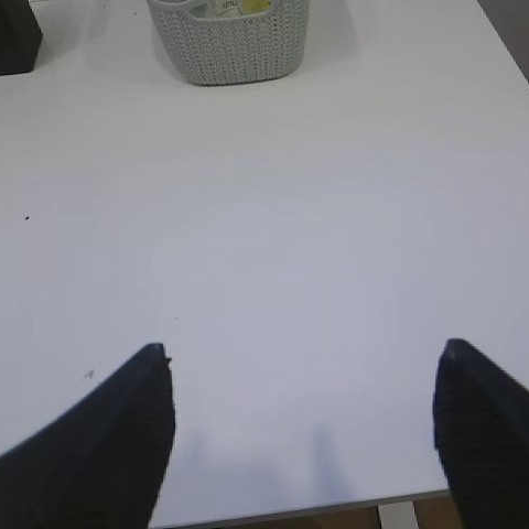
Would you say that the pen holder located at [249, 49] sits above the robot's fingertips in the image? Yes.
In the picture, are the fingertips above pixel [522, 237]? No.
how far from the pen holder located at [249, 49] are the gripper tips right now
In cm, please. Something like 43.3 centimeters.
